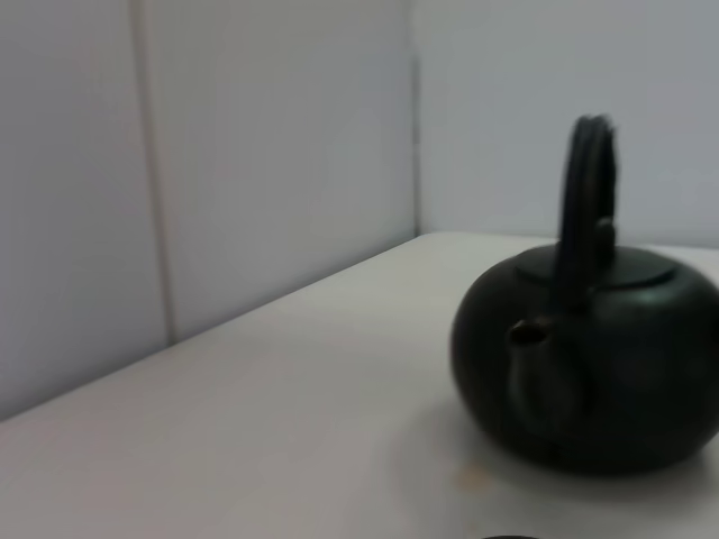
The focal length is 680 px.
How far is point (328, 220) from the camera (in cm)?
66.8
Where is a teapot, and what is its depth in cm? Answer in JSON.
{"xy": [595, 372], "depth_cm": 27.5}
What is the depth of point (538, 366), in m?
0.25
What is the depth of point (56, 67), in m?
0.41
